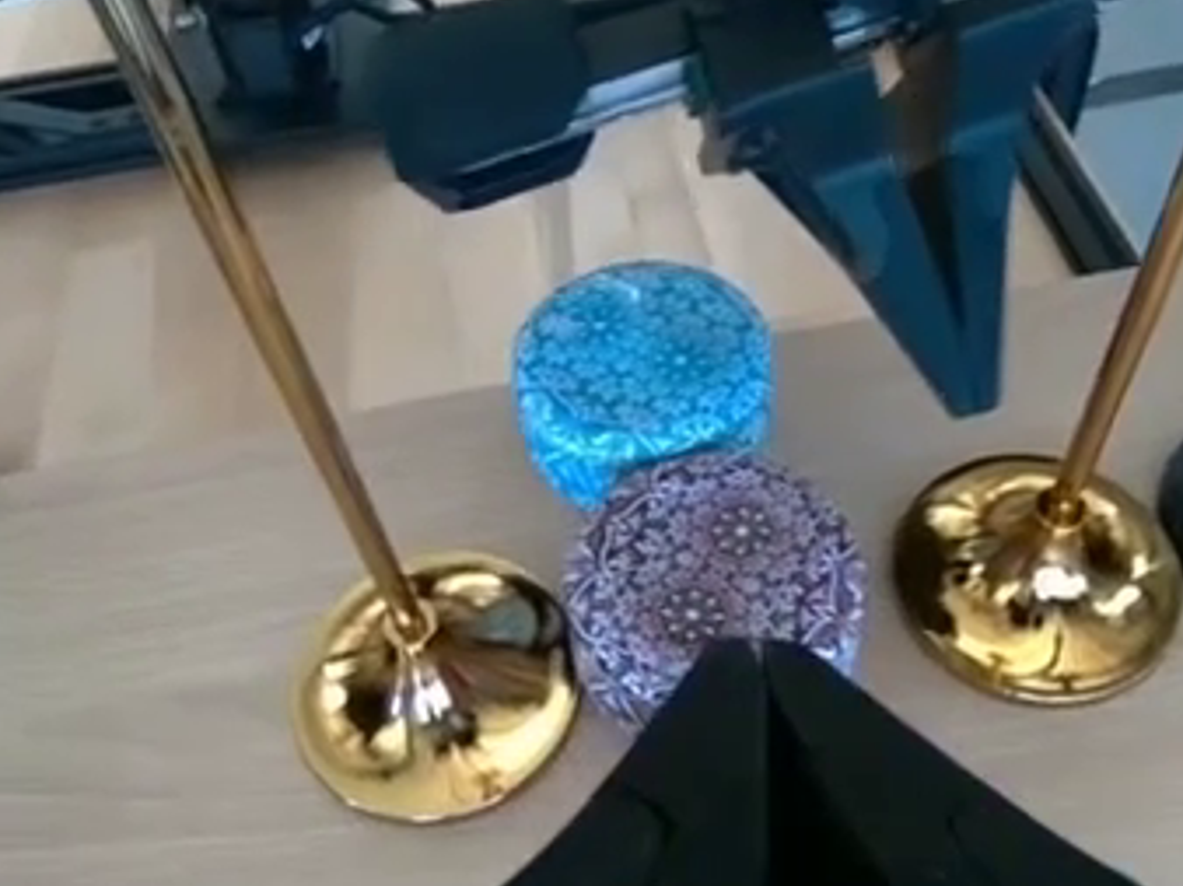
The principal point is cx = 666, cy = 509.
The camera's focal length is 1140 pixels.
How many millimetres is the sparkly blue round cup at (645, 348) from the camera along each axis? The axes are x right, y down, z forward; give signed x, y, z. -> (-3, -35, 267)
